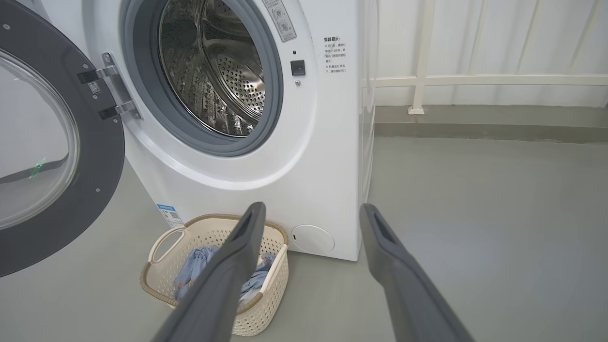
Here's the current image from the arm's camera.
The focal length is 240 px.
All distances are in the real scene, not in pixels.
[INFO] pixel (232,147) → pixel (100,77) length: 281 mm
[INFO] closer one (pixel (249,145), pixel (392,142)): pixel (249,145)
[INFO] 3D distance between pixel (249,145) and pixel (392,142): 808 mm
